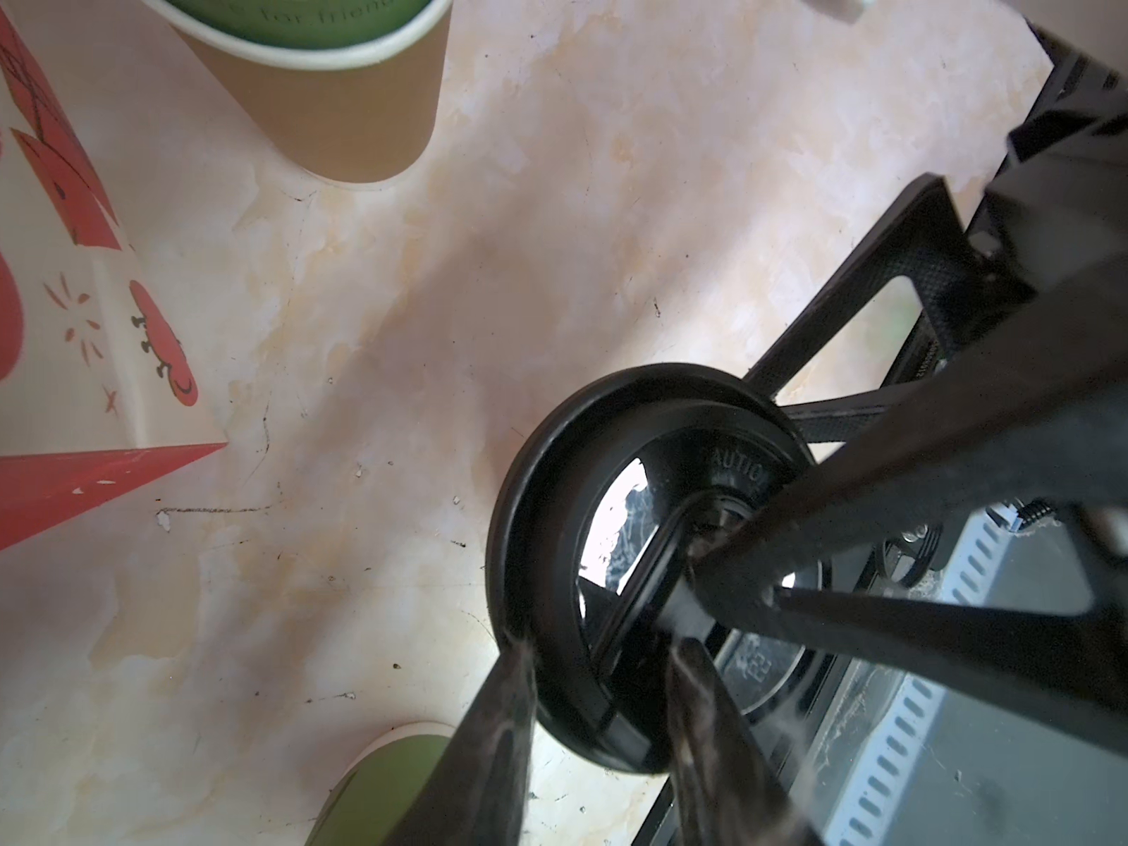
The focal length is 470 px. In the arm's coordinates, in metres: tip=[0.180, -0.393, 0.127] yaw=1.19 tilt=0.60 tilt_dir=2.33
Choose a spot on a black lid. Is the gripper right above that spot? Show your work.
Black lid: pixel (542, 526)
Spot straight below the gripper: (592, 676)
Offset right in the image ≈ -0.010 m
Offset up in the image ≈ 0.027 m
Image right, in the arm's axes = (cos(yaw), sin(yaw)) = (cos(1.19), sin(1.19)) = (0.372, 0.928)
Image up, in the arm's axes = (-sin(yaw), cos(yaw)) = (-0.928, 0.372)
Move = offset right * image right + offset up * image up = -0.010 * (0.372, 0.928) + 0.027 * (-0.928, 0.372) = (-0.029, 0.001) m
Goal = tip + move = (0.180, -0.393) + (-0.029, 0.001) = (0.151, -0.392) m
Length of the move = sqrt((-0.029)^2 + 0.001^2) = 0.029 m
Lined up (within 0.02 m)? 0.029 >= 0.02, so no
